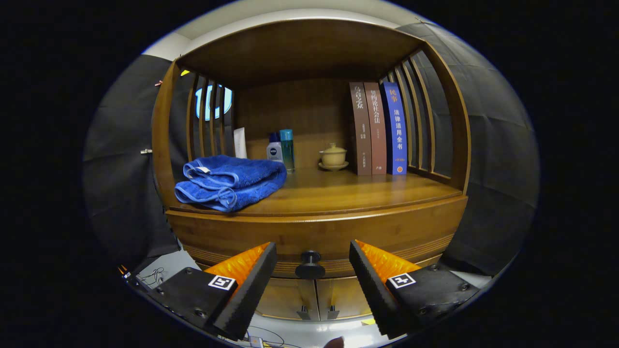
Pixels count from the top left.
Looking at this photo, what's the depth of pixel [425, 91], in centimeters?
Close to 22.6 cm.
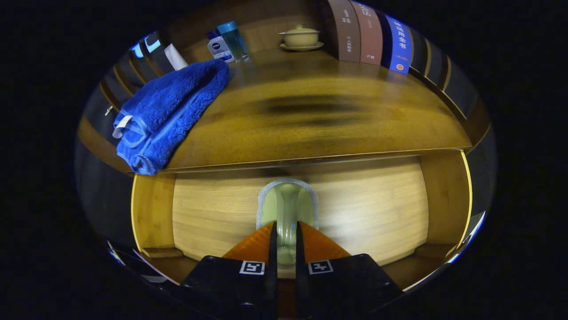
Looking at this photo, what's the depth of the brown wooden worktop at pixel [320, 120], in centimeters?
Close to 10.7 cm.
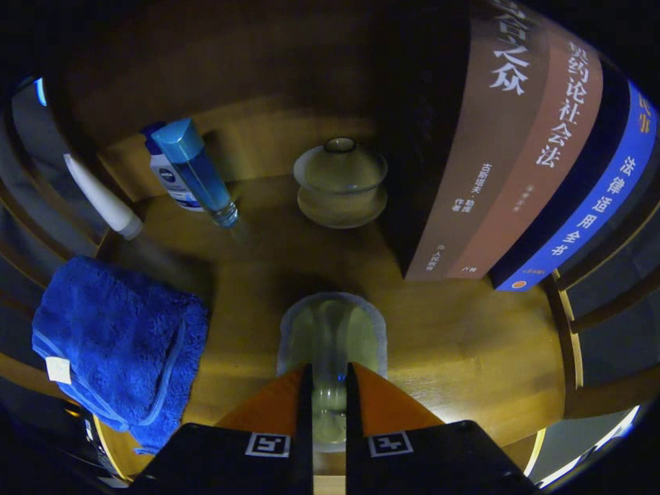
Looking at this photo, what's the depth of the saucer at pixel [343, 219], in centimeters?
Close to 22.9 cm.
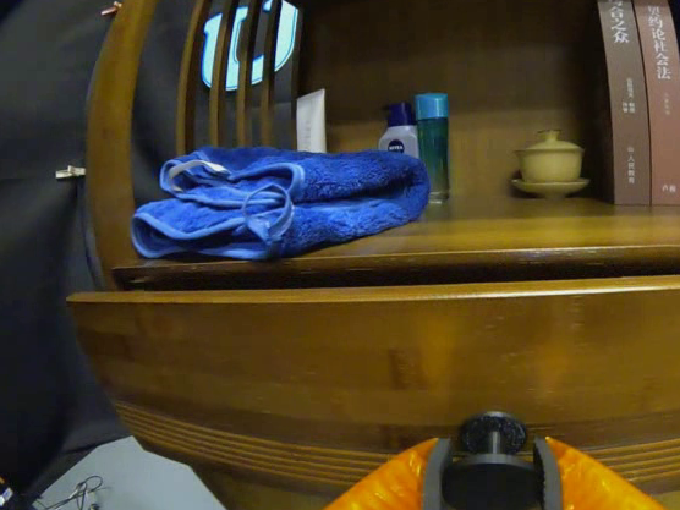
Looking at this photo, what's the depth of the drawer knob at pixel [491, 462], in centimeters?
Close to 9.7 cm.
